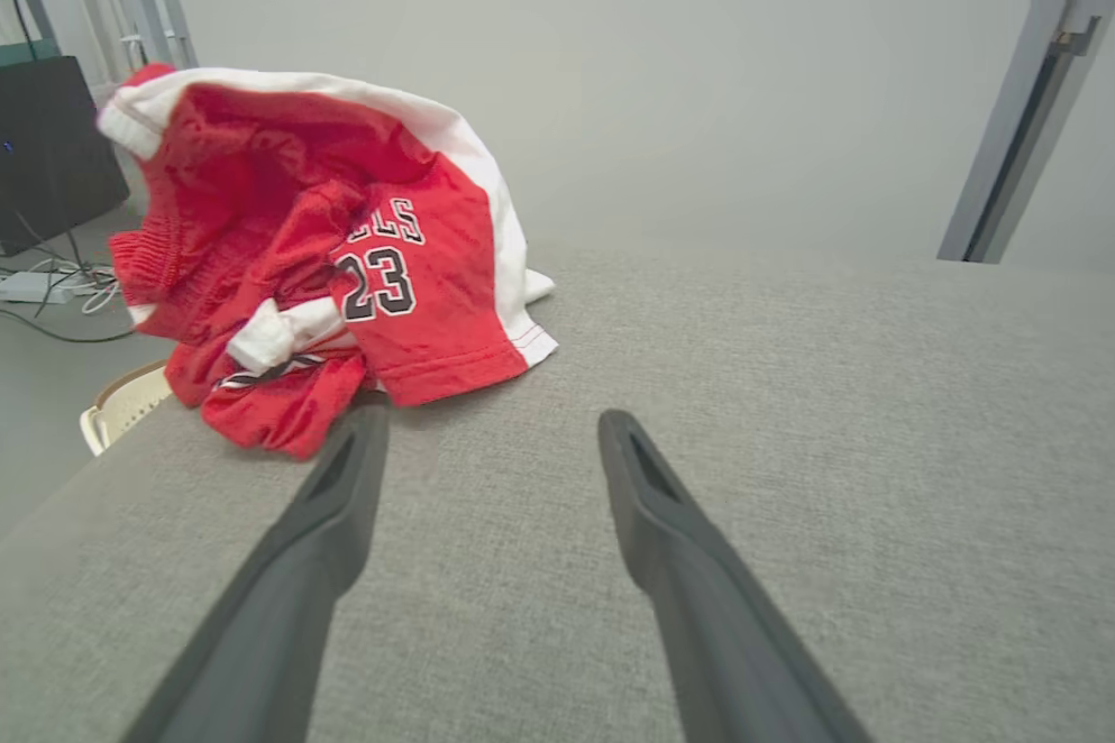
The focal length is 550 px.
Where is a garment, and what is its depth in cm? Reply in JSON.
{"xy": [329, 259], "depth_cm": 24.5}
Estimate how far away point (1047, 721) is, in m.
0.141
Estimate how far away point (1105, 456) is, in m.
0.206
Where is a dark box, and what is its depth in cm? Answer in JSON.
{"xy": [3, 147], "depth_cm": 118.3}
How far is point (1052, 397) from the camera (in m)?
0.237
